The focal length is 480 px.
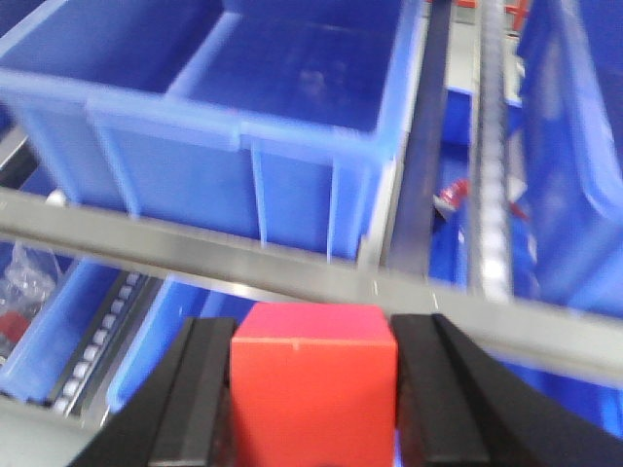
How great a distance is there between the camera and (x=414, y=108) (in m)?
0.61

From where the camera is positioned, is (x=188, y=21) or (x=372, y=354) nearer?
(x=372, y=354)

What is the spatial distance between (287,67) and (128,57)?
228mm

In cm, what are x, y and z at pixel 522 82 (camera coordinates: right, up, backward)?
(29.9, 19.0, -68.5)

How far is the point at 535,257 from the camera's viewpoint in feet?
1.55

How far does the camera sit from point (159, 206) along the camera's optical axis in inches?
19.78

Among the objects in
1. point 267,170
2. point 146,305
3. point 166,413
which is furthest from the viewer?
point 146,305

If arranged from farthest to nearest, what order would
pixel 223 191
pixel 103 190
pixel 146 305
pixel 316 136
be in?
pixel 146 305 > pixel 103 190 > pixel 223 191 > pixel 316 136

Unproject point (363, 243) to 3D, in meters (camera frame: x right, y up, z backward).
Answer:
(0.052, -0.027, -0.471)

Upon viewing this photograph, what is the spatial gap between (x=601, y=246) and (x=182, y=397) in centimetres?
37.9

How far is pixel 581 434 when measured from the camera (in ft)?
0.22

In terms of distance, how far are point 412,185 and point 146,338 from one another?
1.631 ft

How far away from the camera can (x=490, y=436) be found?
0.07 m

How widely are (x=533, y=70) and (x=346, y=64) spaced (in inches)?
10.29

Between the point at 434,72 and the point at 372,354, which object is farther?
the point at 434,72

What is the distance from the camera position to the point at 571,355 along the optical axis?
0.43m

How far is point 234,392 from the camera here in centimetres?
9.9

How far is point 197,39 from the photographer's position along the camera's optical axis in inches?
29.59

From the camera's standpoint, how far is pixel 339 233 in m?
0.46

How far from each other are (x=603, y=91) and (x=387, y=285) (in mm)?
451

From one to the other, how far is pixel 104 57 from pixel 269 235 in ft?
0.94

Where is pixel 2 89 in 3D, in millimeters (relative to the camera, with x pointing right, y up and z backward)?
(-257, 105, -403)

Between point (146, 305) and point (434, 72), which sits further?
point (146, 305)
